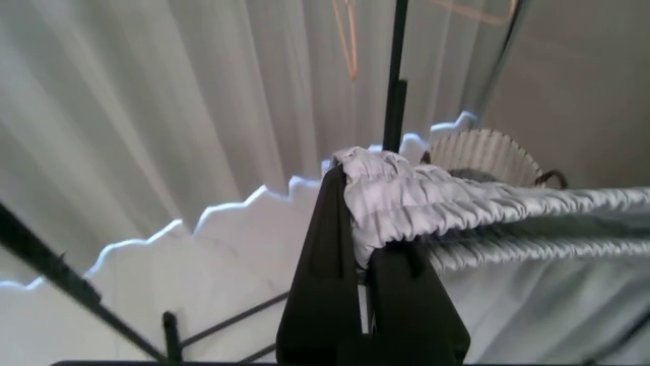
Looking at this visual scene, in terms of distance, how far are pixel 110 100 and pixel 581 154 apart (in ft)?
5.425

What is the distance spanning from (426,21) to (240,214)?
3.564ft

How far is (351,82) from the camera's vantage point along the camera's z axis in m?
1.310

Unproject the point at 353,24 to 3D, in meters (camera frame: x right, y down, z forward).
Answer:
(0.110, -0.575, 1.176)

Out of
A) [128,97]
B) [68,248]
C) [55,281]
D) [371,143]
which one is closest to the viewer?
[55,281]

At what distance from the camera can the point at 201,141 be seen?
3.921 feet

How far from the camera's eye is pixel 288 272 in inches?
47.32

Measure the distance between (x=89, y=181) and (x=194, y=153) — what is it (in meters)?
0.350

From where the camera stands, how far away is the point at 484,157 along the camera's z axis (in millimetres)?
1050

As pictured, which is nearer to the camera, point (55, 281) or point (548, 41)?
point (55, 281)

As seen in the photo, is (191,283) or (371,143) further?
(371,143)

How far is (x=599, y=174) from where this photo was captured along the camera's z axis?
1219 mm

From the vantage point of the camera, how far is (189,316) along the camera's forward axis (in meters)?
1.109

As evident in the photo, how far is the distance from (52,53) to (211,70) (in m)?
0.406

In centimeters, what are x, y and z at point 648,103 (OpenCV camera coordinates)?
(104.0, -26.4, 104.7)

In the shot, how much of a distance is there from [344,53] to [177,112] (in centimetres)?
63.3

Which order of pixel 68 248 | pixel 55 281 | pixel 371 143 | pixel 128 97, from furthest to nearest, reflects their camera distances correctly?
1. pixel 371 143
2. pixel 68 248
3. pixel 128 97
4. pixel 55 281

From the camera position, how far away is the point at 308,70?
1.172 meters

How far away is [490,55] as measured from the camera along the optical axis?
1566 mm

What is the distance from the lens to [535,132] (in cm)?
138.8

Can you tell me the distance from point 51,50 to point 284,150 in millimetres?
778

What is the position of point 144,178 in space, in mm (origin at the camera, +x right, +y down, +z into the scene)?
(-650, -25, 1192)

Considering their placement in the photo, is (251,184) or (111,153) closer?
(111,153)
